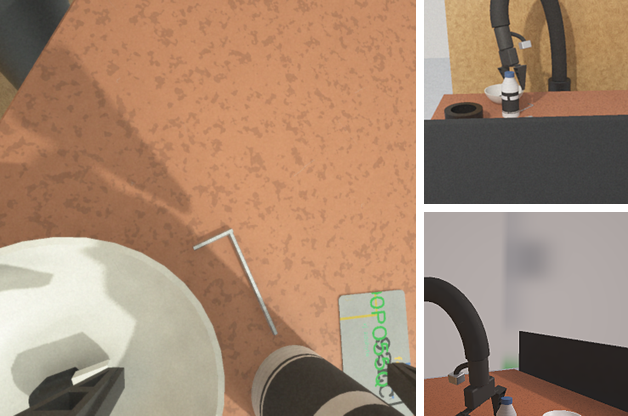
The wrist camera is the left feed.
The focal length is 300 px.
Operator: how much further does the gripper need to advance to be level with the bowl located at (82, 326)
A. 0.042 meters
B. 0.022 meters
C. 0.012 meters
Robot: A
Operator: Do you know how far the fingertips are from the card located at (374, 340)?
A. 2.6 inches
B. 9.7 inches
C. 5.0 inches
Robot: C
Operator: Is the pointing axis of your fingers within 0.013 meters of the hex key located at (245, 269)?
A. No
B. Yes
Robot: A
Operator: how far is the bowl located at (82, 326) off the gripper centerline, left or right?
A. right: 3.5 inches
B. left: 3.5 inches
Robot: B
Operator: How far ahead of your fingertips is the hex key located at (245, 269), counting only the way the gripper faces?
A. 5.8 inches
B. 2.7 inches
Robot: B
